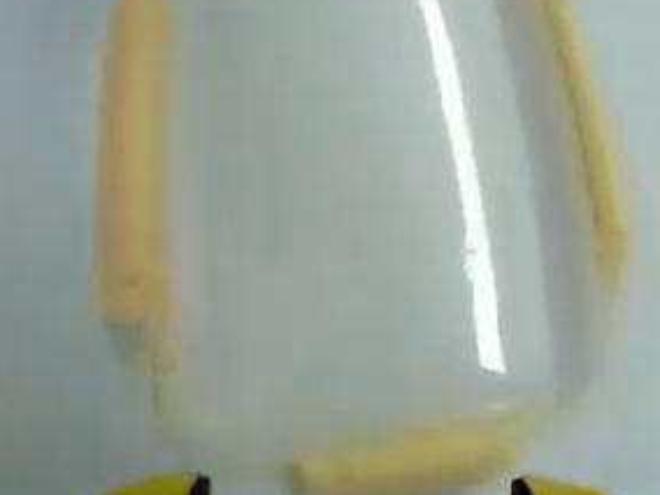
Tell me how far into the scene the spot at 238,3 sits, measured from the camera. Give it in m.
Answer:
About 0.152 m.
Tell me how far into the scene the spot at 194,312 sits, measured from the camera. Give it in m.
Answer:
About 0.137 m.
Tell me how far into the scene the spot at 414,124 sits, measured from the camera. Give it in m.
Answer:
About 0.149 m.
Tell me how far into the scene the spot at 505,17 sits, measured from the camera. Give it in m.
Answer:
About 0.158 m.
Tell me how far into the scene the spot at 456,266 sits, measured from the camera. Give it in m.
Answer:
About 0.144 m.
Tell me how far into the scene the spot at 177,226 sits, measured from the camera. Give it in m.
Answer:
About 0.140 m.
